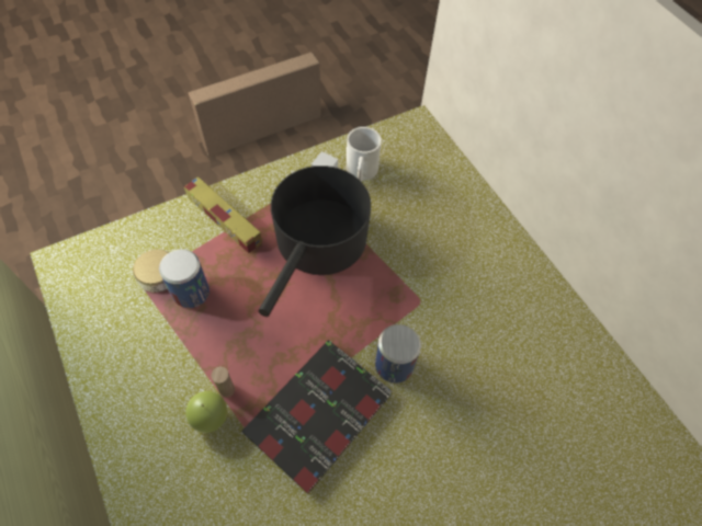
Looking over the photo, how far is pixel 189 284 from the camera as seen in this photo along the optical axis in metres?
1.07

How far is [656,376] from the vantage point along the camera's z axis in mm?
1068

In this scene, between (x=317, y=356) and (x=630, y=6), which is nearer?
(x=630, y=6)

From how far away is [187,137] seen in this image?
2.62 meters

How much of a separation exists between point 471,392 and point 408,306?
20.7 cm

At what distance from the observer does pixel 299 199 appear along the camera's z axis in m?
1.26

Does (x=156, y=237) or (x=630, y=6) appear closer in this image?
(x=630, y=6)

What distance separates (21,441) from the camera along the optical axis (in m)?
0.89

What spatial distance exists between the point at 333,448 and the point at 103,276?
586 mm

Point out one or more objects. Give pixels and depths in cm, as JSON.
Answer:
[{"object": "mug", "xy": [363, 160], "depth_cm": 124.9}, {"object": "can", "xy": [184, 278], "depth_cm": 105.4}, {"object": "box", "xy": [223, 215], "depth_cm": 121.0}]

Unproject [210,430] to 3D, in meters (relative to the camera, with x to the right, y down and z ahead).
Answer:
(-0.241, 0.286, 0.987)

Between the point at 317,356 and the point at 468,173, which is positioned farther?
the point at 468,173

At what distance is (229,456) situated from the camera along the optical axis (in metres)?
1.00

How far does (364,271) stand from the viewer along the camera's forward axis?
3.933 feet

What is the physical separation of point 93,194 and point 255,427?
1.79 metres

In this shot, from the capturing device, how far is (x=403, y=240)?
1241mm

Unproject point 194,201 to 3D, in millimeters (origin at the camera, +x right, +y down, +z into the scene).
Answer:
(-340, -135, 1257)

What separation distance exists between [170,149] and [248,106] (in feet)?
1.40
